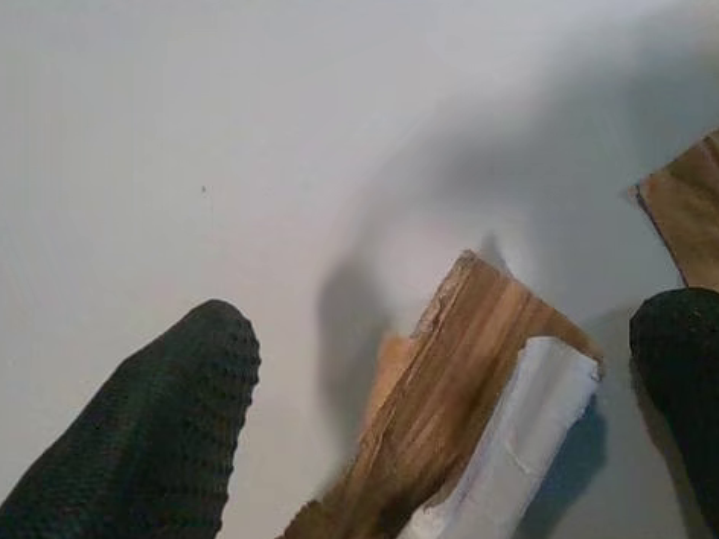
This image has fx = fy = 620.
Please report the distance between the lens and point 654,113.
=> 109 millimeters.
What is the distance between the camera and point 573,43?
=> 120 millimeters.
Could you check if point 407,133 is closer to the camera than 85 millimeters? (yes/no)
=> No.
Find the distance between point 415,271 and the camera.
=> 130 millimeters.
How far away does point 346,273 sit from the point where this was shot?
=> 141 millimeters.
how far between point 415,271 and point 346,273
=> 18 millimeters.
depth of point 541,209
=> 118 millimeters.
Estimate depth: point 625,230.
=> 108 millimeters.
